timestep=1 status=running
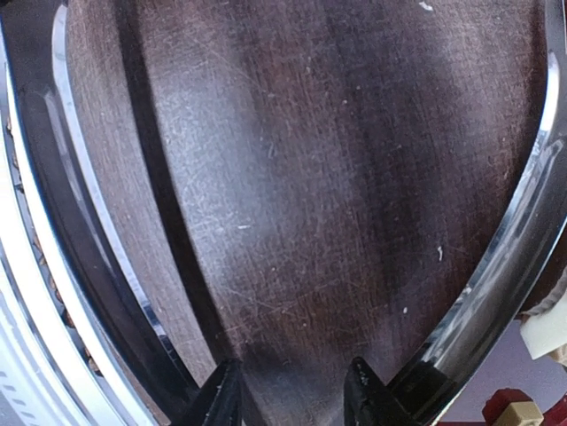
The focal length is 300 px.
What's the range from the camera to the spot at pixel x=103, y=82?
8.5 cm
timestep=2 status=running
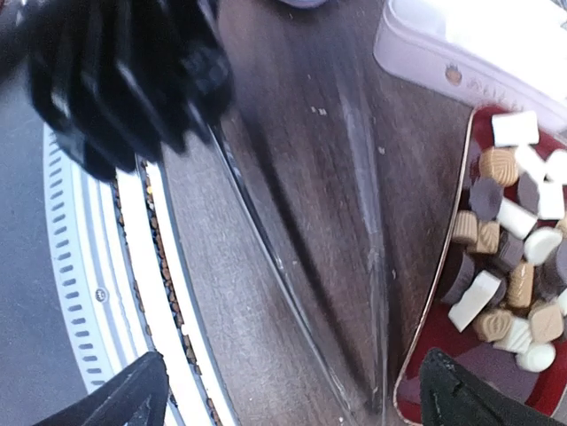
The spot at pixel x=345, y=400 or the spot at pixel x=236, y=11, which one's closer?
the spot at pixel x=345, y=400
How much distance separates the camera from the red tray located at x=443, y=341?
17.7 cm
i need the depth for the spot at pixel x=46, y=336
19.4 cm
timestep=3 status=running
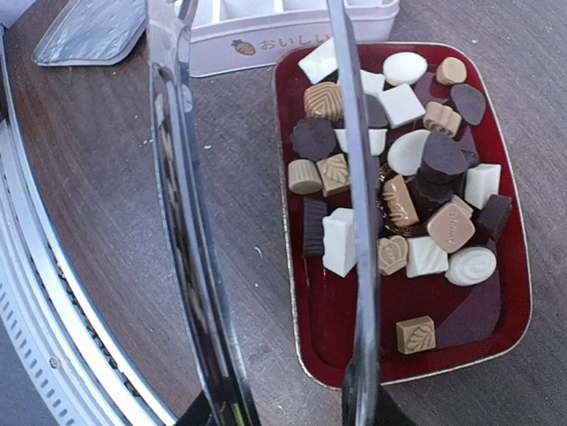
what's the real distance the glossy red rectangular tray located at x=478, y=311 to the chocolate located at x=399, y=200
10.4 cm
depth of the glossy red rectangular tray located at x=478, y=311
17.7 cm
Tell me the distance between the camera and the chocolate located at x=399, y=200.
17.6 cm
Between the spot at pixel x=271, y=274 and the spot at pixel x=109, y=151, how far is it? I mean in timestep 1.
6.9 cm
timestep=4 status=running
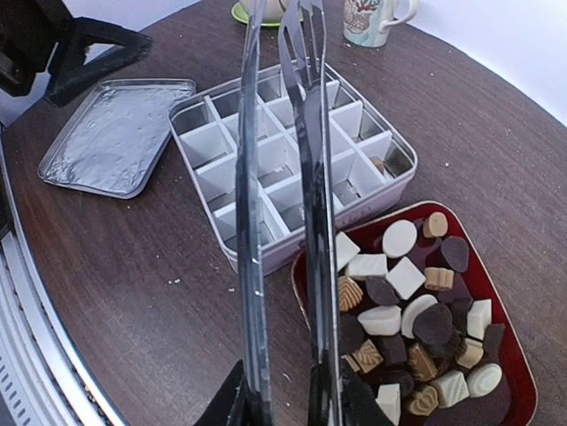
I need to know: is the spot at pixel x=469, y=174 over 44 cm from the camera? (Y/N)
N
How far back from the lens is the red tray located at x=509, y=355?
20.0 cm
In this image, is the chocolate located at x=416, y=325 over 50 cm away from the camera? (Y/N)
N
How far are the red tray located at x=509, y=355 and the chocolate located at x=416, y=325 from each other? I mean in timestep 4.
11.5 cm
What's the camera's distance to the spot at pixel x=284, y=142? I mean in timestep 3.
19.4 cm
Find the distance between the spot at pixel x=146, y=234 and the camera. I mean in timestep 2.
20.5 cm
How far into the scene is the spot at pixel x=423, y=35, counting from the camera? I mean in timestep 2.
15.6 cm
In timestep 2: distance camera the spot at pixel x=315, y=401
17.9 cm
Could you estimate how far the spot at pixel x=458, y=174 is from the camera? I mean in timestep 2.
19.4 cm
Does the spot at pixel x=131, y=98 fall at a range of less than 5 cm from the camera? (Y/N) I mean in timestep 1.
N
